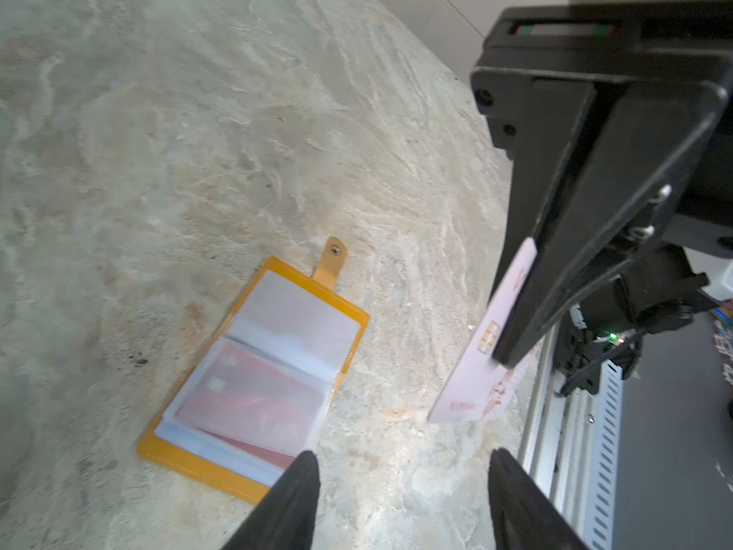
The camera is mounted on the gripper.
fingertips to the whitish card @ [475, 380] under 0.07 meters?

Yes

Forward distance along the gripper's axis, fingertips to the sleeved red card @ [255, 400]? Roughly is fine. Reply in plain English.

The sleeved red card @ [255, 400]: 0.11 meters.

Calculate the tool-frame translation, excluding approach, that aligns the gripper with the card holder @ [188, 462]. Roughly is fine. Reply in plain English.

Go 0.14 meters left and 0.11 meters down.

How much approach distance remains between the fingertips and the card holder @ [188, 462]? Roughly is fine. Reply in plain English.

0.08 meters.

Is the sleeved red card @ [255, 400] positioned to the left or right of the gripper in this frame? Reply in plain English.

From what I can see, left.

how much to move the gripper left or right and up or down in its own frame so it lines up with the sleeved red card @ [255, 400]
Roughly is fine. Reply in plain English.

Go 0.11 meters left and 0.09 meters down.

